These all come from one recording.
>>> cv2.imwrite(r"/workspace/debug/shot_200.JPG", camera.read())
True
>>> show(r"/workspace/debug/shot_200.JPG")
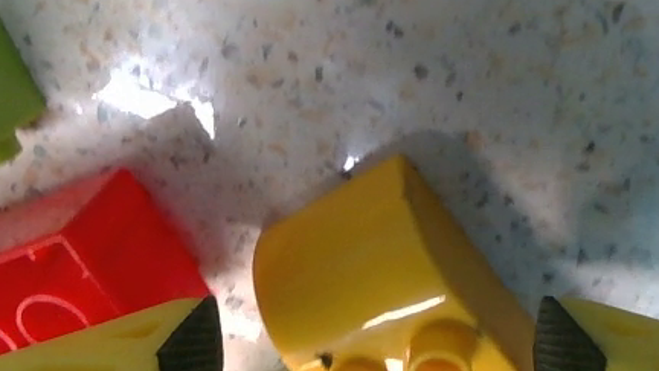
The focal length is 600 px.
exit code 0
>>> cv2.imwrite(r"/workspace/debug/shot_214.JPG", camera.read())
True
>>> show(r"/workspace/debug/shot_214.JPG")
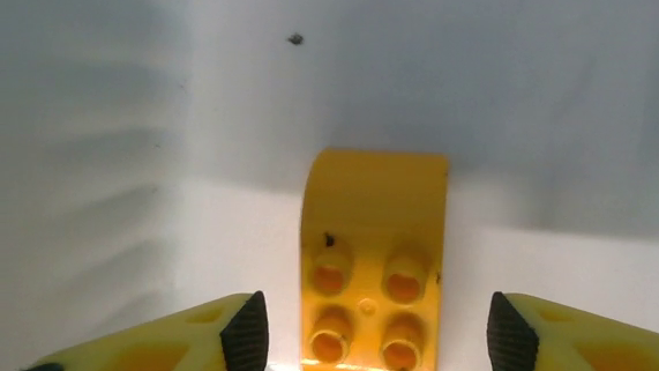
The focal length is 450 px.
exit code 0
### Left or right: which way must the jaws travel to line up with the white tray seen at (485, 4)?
right

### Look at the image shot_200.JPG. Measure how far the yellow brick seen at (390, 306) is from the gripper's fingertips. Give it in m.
0.010 meters

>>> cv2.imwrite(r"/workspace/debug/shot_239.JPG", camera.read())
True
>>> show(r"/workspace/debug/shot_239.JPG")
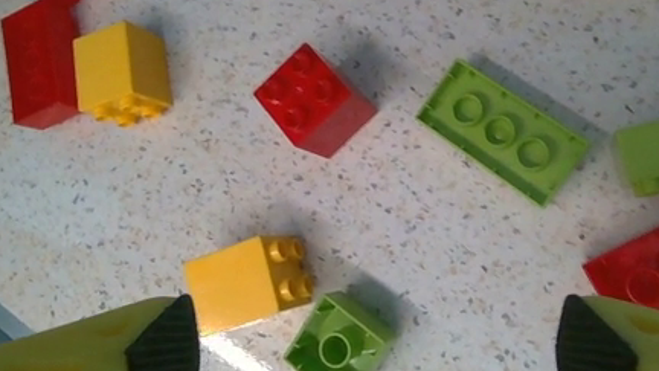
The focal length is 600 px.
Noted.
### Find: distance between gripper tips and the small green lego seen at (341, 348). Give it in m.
0.158 meters

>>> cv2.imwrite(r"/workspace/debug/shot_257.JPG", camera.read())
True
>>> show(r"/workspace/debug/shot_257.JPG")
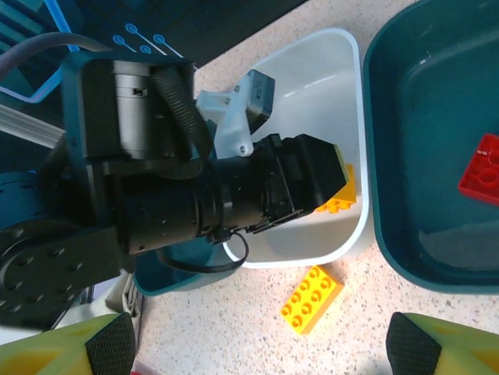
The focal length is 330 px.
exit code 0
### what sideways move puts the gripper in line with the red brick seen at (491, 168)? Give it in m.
0.181 meters to the right

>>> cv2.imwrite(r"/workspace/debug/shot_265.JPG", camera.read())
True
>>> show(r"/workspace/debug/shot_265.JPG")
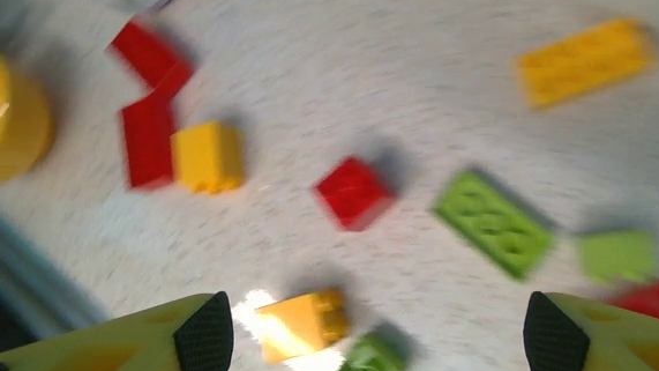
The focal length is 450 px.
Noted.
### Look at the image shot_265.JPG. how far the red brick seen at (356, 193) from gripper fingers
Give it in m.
0.158 meters

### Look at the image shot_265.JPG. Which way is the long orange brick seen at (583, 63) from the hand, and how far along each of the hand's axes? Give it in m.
0.114 meters to the right, 0.005 meters up and 0.173 meters forward

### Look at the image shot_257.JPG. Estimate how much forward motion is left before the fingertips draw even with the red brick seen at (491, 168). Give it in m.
0.174 meters

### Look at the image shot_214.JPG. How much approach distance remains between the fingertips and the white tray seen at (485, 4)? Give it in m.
0.039 meters

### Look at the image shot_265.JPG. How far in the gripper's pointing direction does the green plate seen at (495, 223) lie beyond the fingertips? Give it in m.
0.140 meters

